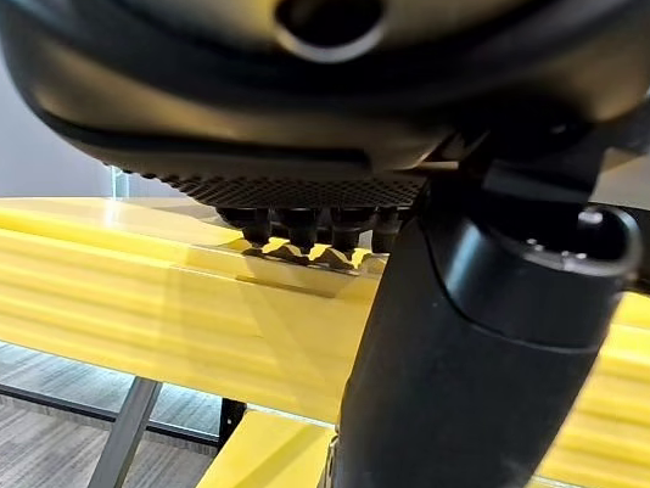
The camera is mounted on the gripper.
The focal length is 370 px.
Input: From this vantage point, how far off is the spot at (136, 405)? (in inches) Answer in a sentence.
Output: From where the picture was taken, the spot at (136, 405) is about 18.5 inches away.
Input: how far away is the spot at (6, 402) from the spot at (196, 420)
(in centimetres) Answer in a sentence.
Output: As the crow flies, the spot at (196, 420) to the spot at (6, 402) is 54.7 centimetres.
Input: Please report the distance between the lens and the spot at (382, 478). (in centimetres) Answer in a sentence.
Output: From where the picture was taken, the spot at (382, 478) is about 7.4 centimetres away.
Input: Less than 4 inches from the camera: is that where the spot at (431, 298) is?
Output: Yes
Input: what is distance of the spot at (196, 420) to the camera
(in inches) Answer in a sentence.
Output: In this image, the depth of the spot at (196, 420) is roughly 41.1 inches.
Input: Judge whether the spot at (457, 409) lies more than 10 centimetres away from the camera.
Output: No
